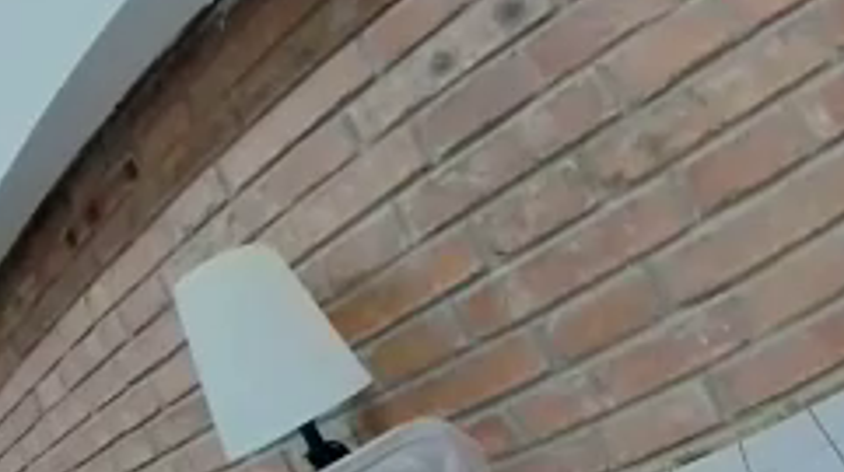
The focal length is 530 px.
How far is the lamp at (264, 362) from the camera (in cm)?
50.1
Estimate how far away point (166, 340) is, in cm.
71.9
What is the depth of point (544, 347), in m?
0.510
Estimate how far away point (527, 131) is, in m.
0.492
